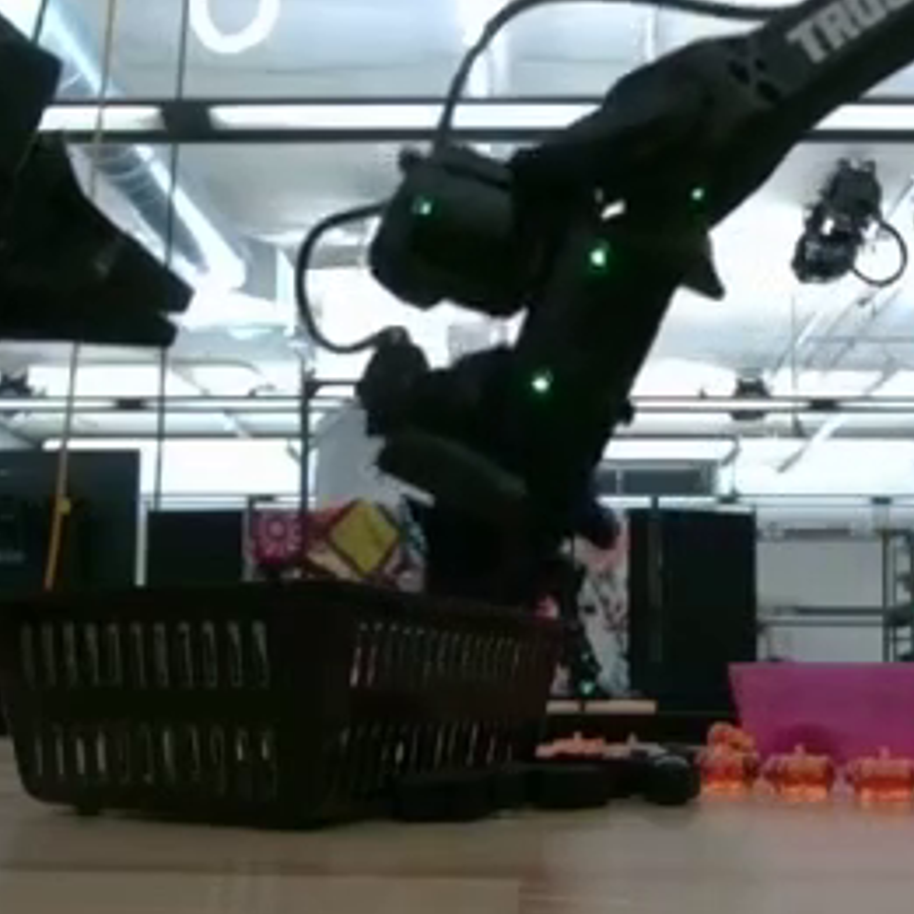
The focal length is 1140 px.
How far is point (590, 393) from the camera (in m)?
0.486
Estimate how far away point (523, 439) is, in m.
0.490
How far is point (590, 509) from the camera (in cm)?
56.5
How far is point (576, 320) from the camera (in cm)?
48.5
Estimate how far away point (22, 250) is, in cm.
42.1
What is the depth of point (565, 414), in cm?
48.9
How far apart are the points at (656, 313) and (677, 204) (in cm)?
4.7
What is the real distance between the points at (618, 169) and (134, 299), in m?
0.210
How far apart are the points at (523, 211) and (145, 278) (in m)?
0.163
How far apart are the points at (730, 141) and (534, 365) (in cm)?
12.2
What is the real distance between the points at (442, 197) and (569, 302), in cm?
7.8
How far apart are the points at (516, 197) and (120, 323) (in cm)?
18.3
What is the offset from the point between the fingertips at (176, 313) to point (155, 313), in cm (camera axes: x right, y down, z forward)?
-1.3, -0.2, 1.1
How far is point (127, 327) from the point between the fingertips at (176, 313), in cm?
2.4
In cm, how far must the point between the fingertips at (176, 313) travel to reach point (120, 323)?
2.6
